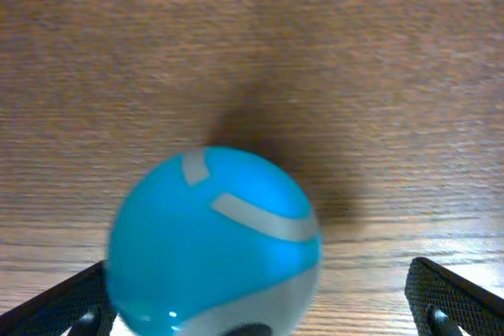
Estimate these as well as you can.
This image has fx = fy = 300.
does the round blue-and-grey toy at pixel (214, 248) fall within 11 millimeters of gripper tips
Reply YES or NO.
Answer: NO
